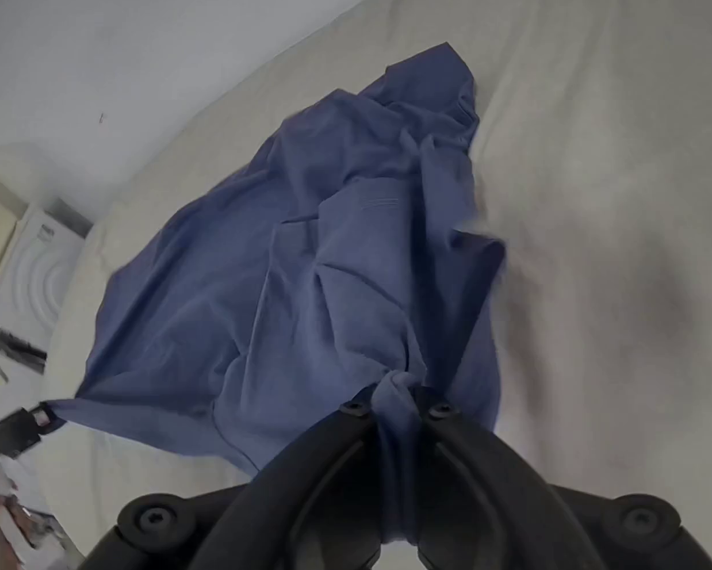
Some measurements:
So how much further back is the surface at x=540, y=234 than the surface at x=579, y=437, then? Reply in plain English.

Along the optical axis, the surface at x=540, y=234 is offset behind the surface at x=579, y=437 by 4.3cm.

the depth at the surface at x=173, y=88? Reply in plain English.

The z-distance from the camera to the surface at x=173, y=88 is 77.8cm.

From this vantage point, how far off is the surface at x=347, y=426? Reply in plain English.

The depth of the surface at x=347, y=426 is 8.8cm.

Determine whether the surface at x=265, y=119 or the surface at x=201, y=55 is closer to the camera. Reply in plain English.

Looking at the surface at x=265, y=119 and the surface at x=201, y=55, the camera sits closer to the surface at x=265, y=119.

